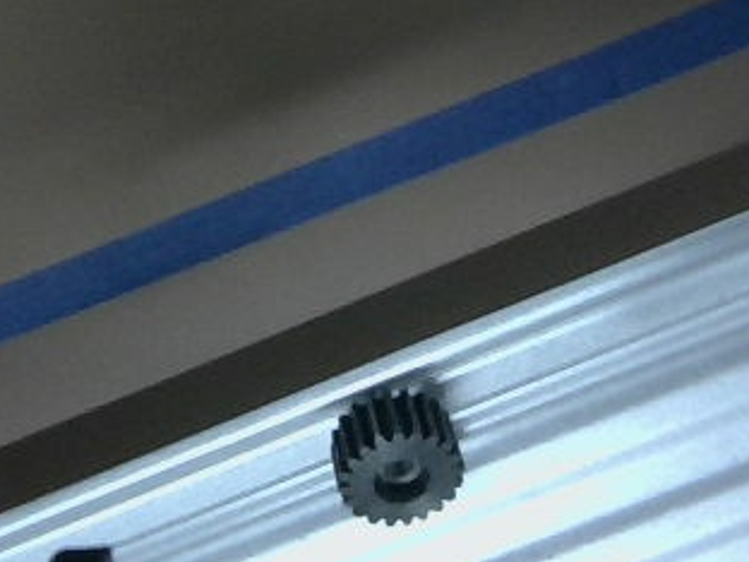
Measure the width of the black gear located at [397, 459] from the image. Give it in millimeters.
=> Approx. 20 millimeters.
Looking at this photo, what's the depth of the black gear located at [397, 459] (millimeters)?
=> Approx. 187 millimeters.
